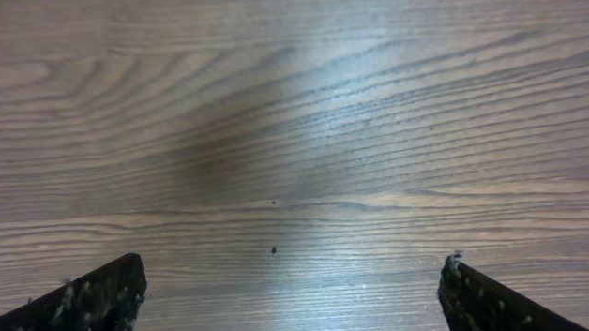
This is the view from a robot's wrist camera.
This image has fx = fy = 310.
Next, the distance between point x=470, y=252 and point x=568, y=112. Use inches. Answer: Approximately 5.4 in.
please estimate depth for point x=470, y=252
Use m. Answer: The camera is 0.263 m from point x=470, y=252.
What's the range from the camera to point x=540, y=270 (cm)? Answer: It's 26.7 cm away.
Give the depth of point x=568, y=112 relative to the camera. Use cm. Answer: About 24.1 cm from the camera.
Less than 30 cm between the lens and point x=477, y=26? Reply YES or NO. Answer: YES
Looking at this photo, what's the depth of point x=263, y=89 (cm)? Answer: Maybe 23.5 cm.
